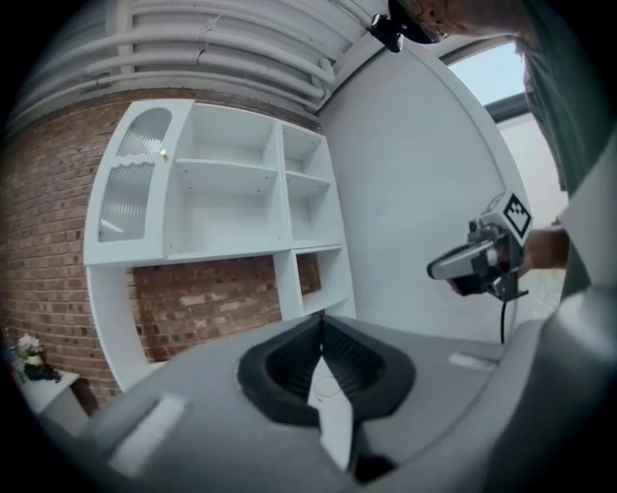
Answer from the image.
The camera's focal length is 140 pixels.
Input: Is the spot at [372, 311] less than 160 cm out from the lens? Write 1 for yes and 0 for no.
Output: 1
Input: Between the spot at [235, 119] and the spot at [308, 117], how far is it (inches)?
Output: 39.9 in.
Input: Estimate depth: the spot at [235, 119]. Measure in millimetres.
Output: 532 mm.
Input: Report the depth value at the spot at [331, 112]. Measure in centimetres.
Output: 113.8 cm.
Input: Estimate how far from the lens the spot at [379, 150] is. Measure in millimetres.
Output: 844 mm.
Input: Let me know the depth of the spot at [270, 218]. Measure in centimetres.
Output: 67.2 cm.
